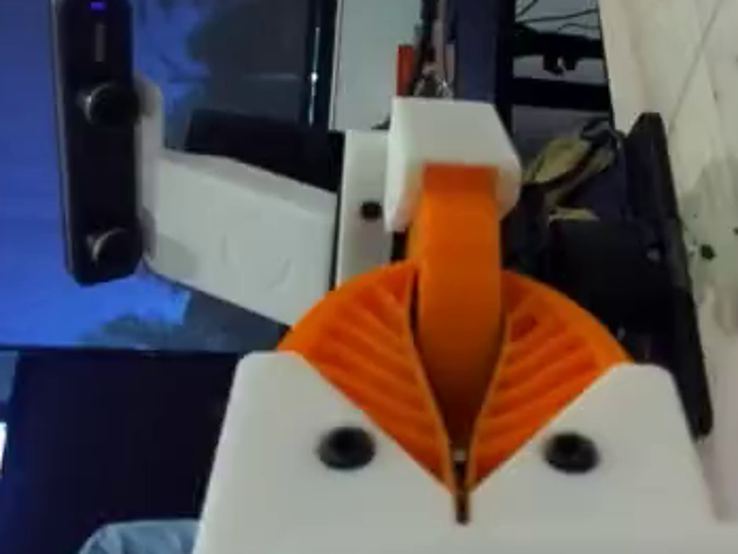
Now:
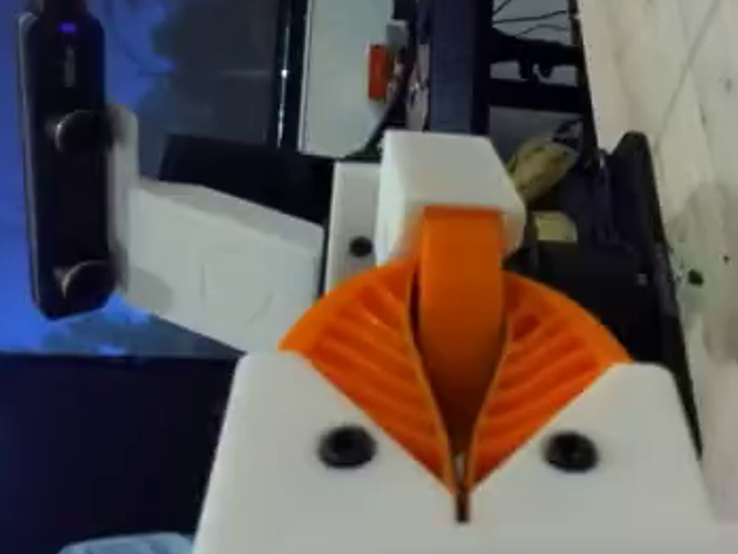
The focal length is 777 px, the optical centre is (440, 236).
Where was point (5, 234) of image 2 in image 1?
[43, 231]
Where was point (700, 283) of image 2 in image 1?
[712, 256]
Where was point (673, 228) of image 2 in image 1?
[686, 204]
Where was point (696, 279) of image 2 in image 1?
[708, 253]
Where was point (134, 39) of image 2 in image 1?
[169, 44]
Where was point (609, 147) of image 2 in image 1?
[626, 128]
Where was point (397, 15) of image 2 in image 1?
[425, 16]
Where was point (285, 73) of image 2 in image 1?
[315, 75]
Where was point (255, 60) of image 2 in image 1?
[286, 64]
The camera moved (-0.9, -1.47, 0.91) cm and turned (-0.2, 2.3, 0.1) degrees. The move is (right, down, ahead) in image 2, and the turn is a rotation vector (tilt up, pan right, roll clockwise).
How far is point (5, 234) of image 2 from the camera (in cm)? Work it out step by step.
Match in image 1: (43, 231)
Lens distortion: small
Without the rotation = (43, 231) rotated by (0.2, -2.3, -0.1) degrees = (3, 229)
Shift in y = 229 - 234 = -5 px, too small to triangulate
Depth ≈ 213.2 cm
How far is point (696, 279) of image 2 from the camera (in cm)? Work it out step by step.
Match in image 1: (708, 253)
Lens distortion: small
Without the rotation = (708, 253) rotated by (0.2, -2.3, -0.1) degrees = (674, 250)
Shift in y = 250 - 279 = -29 px
Pixels from centre = 250 - 236 = 14 px
Depth = (focal length · move down - pixels from centre · move ahead) / shift = (777 · (-1.47) - 14 · 0.91) / (-29) = (-1142.19 - 12.74) / (-29) = -1154.93 / (-29) = 39.8 cm
